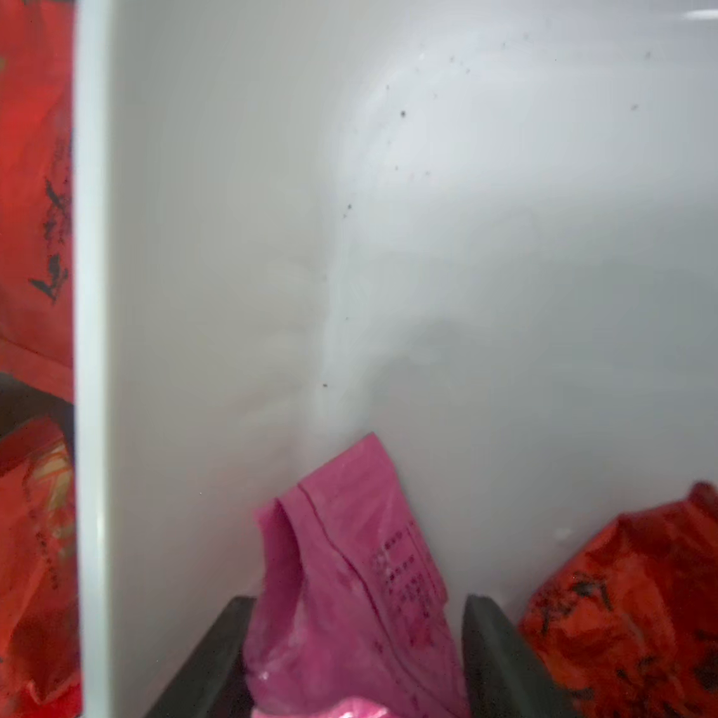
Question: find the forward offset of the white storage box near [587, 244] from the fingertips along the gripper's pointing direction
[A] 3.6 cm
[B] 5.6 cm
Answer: [A]

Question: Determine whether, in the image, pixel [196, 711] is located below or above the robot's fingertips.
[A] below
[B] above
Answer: [A]

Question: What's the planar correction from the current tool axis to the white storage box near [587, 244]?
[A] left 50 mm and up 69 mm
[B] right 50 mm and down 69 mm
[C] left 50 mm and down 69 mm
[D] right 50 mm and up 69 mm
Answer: [D]

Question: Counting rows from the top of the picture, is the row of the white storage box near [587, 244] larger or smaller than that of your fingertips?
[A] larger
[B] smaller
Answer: [B]

